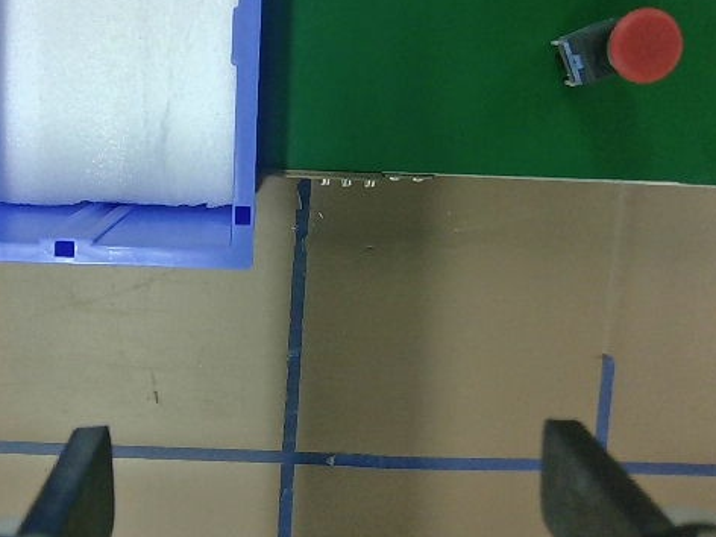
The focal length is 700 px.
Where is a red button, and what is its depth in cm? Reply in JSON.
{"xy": [645, 49], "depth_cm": 38.7}
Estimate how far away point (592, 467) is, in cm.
12.2
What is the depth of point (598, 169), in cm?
44.0
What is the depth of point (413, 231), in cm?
51.9
